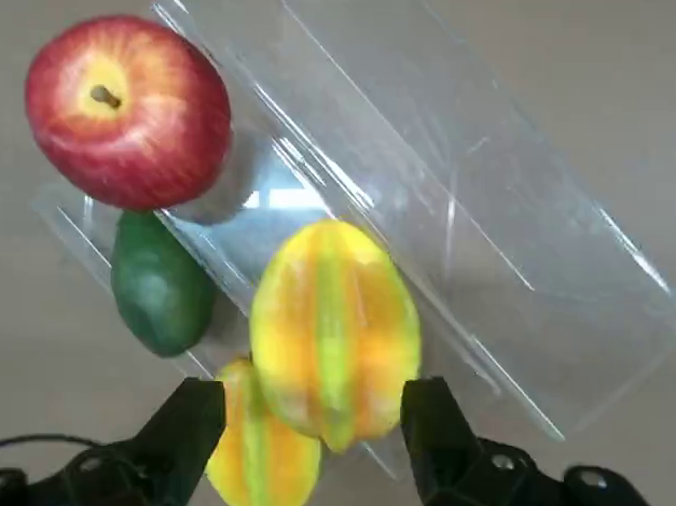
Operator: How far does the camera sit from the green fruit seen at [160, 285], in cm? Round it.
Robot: Approx. 24 cm.
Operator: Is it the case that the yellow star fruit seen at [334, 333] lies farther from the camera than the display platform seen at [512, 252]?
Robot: No.
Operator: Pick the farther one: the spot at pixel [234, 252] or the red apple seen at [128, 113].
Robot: The spot at pixel [234, 252].
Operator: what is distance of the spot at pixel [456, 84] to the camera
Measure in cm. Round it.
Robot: Approx. 31 cm.
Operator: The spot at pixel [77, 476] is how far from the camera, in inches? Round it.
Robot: Approx. 3 in.
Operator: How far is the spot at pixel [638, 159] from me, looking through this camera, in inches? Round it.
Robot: Approx. 12 in.
